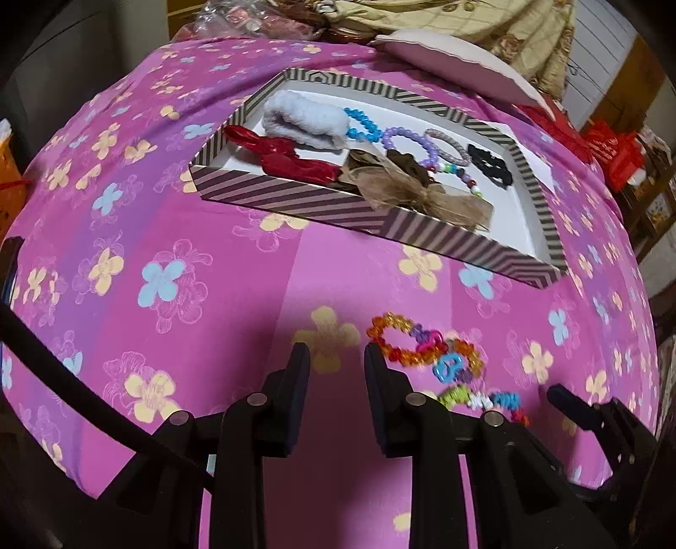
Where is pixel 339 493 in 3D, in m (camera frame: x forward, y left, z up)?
(0.115, -0.001, -0.123)

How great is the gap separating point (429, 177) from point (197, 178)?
197 millimetres

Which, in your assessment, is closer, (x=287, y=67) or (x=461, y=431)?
(x=461, y=431)

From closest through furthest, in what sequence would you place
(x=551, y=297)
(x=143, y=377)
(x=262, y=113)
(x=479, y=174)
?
(x=143, y=377)
(x=551, y=297)
(x=262, y=113)
(x=479, y=174)

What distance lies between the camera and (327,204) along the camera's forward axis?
16.9 centimetres

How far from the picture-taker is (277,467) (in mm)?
118

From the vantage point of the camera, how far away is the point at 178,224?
0.173 m

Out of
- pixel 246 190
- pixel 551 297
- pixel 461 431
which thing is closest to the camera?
pixel 461 431

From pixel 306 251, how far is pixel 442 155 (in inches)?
7.97

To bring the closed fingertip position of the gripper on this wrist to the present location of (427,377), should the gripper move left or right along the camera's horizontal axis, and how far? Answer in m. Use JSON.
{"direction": "right", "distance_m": 0.058}

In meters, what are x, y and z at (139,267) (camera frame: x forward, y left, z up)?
(0.153, 0.149, 0.012)

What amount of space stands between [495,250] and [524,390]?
0.384 feet

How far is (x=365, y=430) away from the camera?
135 mm

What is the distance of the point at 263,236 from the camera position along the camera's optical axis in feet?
0.589

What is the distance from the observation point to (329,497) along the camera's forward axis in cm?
11.3

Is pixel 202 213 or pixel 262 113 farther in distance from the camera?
pixel 262 113

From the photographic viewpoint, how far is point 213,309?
0.497 ft

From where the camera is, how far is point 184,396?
0.125 meters

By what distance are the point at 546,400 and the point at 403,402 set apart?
0.626ft

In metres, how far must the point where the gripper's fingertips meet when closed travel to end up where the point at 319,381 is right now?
0.029

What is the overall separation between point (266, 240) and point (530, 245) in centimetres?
26.5

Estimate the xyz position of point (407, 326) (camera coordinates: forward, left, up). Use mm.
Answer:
(166, -45, -28)

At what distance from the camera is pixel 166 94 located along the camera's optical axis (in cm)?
26.7

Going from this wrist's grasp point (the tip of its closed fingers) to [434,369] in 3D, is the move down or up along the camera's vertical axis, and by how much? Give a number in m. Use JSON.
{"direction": "down", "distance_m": 0.021}

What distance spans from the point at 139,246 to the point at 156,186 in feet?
0.218

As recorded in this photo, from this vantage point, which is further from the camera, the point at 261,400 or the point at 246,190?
the point at 246,190

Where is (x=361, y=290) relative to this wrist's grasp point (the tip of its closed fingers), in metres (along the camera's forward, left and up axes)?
(0.042, -0.016, 0.030)
